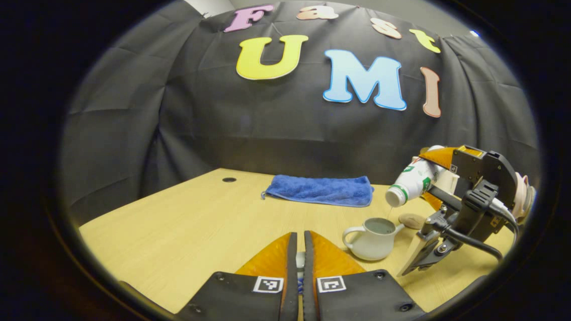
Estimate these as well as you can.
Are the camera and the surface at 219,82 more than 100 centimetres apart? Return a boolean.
false
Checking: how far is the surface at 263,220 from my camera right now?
About 36.0 centimetres from the camera.
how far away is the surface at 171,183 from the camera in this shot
It's about 73.9 centimetres away.
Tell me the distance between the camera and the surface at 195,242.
About 23.7 centimetres.
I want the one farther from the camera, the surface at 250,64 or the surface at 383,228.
I think the surface at 250,64.
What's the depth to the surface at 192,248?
The surface at 192,248 sits about 21.5 centimetres away.
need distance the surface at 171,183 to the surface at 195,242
Close to 68.6 centimetres.
